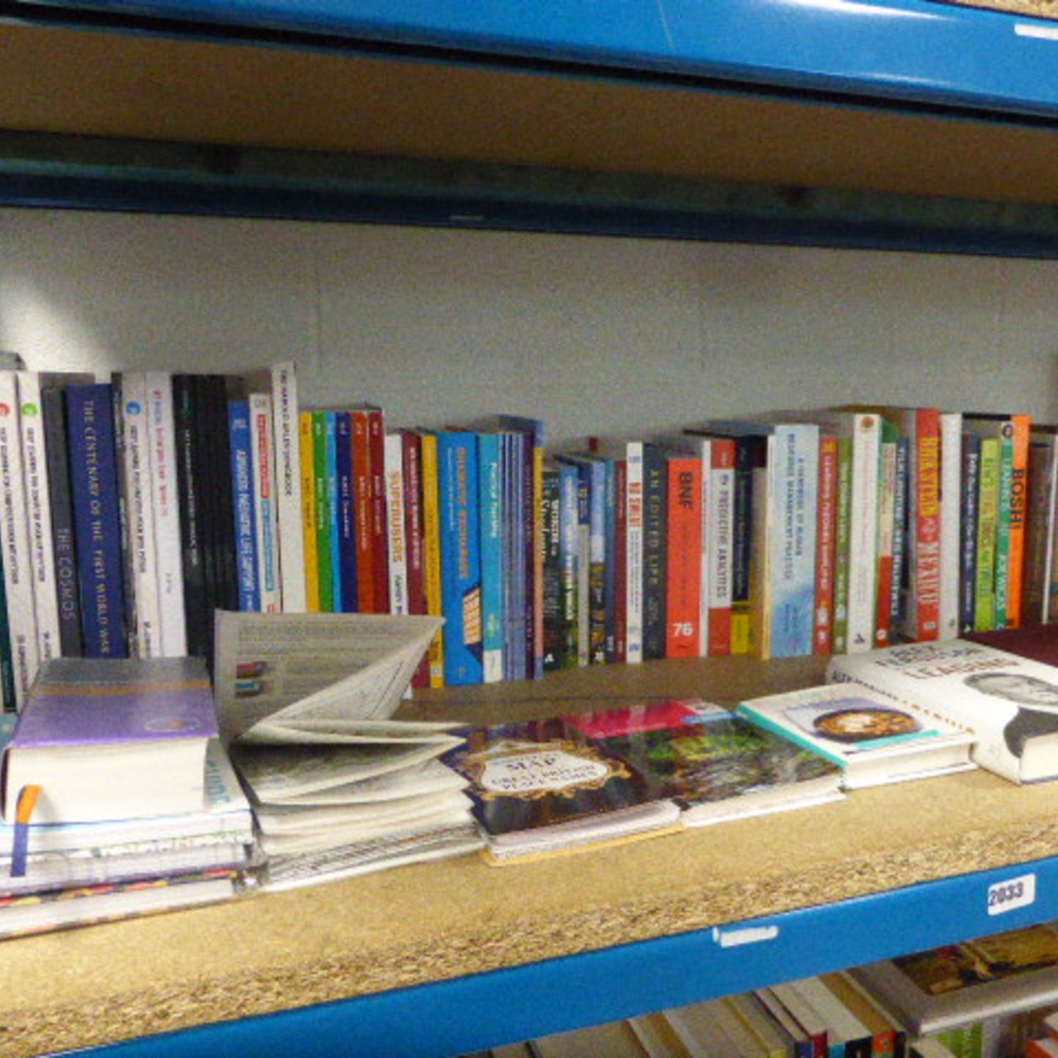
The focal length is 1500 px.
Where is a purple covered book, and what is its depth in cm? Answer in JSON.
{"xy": [111, 740], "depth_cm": 99.6}
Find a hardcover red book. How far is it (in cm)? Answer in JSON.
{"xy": [684, 556], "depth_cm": 147.4}
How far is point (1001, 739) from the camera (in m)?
1.204
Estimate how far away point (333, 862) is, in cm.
104.4
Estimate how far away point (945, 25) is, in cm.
109.4
